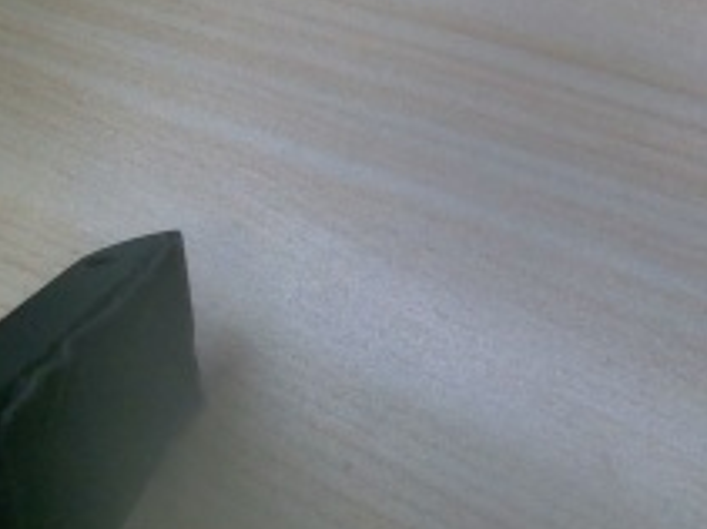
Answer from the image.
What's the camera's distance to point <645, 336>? Its depth is about 9.9 cm.
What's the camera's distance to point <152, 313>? Its depth is about 8.0 cm.
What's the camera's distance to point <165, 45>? Its depth is about 13.1 cm.
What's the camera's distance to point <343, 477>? Its depth is about 9.8 cm.
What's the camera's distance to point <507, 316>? Its depth is about 10.3 cm.
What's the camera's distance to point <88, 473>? Its depth is about 7.0 cm.
